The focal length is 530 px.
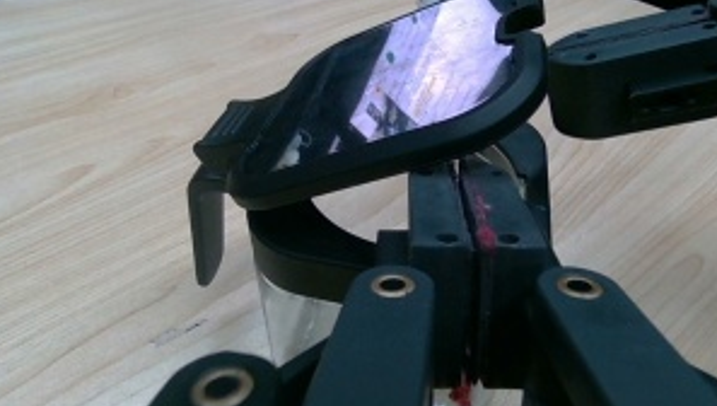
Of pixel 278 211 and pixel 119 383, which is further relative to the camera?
pixel 119 383

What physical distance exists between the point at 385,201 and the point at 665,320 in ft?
0.42

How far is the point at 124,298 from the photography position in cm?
20.9

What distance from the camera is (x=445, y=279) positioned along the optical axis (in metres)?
0.08

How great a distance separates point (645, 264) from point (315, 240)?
0.18 metres

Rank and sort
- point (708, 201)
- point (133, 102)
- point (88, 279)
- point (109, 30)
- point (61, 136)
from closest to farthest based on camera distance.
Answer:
point (88, 279) < point (708, 201) < point (61, 136) < point (133, 102) < point (109, 30)

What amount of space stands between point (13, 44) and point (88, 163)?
5.89 inches

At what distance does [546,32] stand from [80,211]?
33.8cm

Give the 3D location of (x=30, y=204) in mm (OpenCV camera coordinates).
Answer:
(-145, 0, 245)

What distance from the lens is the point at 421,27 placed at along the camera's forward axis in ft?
0.44

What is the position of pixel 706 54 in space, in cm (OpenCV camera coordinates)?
(7.9, -3.3, 11.0)

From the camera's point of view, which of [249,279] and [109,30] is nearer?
[249,279]

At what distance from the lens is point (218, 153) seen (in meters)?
0.14

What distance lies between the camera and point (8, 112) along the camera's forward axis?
0.30m

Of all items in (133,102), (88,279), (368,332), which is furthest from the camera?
(133,102)

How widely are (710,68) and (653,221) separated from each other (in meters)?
0.15

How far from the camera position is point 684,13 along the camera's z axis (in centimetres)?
12.3

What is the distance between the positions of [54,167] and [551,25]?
1.168ft

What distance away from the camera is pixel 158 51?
35.0cm

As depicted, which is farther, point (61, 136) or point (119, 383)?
point (61, 136)

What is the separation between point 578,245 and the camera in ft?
0.76

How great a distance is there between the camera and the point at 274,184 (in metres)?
0.10

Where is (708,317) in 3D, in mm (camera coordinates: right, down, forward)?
(141, 47, 202)
